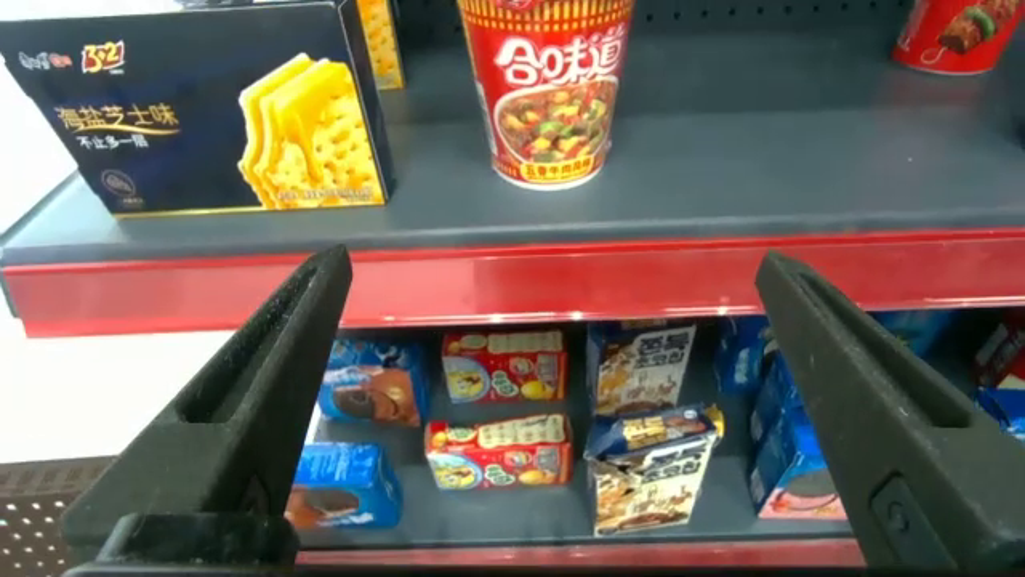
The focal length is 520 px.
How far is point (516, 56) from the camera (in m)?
0.245
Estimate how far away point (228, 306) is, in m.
0.280
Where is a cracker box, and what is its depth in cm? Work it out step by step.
Location: (217, 104)
Opposite edges: (46, 121), (377, 99)
Size in pixels = √((377 − 46)² + (121 − 99)²) = 332 px
True size ≈ 16.3 cm
Distance = focal length × true size ÷ size in pixels = 520 × 16.3 ÷ 332 = 25.5 cm
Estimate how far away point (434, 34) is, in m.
0.481
